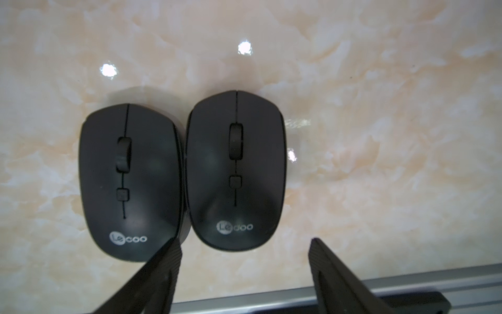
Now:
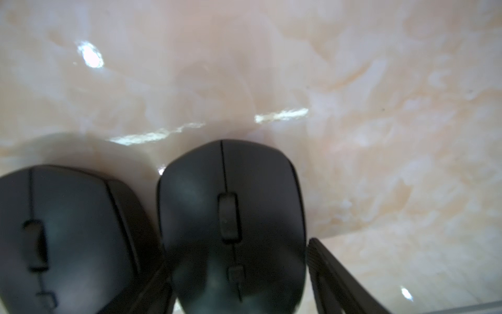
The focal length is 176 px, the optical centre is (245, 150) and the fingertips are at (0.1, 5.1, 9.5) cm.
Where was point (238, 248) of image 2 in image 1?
[239, 163]
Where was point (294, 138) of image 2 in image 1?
[288, 97]
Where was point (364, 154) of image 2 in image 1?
[340, 113]
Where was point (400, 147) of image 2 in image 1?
[367, 108]
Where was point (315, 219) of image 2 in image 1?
[304, 167]
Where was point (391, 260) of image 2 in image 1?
[369, 212]
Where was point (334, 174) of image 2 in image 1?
[318, 128]
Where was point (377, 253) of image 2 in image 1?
[357, 204]
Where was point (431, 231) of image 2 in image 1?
[400, 186]
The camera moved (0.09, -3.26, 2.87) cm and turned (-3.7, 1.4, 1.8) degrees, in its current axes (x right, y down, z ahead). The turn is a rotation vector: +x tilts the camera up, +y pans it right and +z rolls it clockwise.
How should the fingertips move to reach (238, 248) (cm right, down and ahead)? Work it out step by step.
Match in image 1: (239, 163)
Lens distortion: small
With the camera's turn undone = (239, 163) rotated by (3.7, -1.4, -1.8) degrees = (235, 152)
Parallax in y = 152 - 248 = -96 px
Pixels from centre = 152 - 150 = 2 px
Depth = (focal length * move down - pixels from centre * move ahead) / parallax = (176 * (-3.26) - 2 * 2.87) / (-96) = (-573.76 - 5.74) / (-96) = -579.5 / (-96) = 6.0 cm
Right of the camera: about -0.3 cm
Down from the camera: about 3.1 cm
From the fingertips = (right, down, depth) - fingertips = (-0.3, 3.1, 6.0) - (0.1, 5.1, 9.5) = (-0.4, -2.0, -3.5) cm
Between the fingers? no
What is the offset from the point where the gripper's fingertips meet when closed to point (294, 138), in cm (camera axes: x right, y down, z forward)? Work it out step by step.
Match in image 1: (288, 97)
Lens distortion: small
With the camera's turn undone = (288, 97) rotated by (3.7, -1.4, -1.8) degrees = (282, 83)
Parallax in y = 83 - 138 = -55 px
Pixels from centre = 83 - 150 = -67 px
Depth = (focal length * move down - pixels from centre * move ahead) / parallax = (176 * (-3.26) - (-67) * 2.87) / (-55) = (-573.76 - (-192.29)) / (-55) = -381.47 / (-55) = 6.9 cm
Right of the camera = (x - centre x) * depth / focal length = (294 - 245) * 6.9 / 176 = 1.9 cm
Down from the camera = (y - centre y) * depth / focal length = (138 - 150) * 6.9 / 176 = -0.5 cm
From the fingertips = (right, down, depth) - fingertips = (1.9, -0.5, 6.9) - (0.1, 5.1, 9.5) = (1.8, -5.6, -2.6) cm
Between the fingers? no
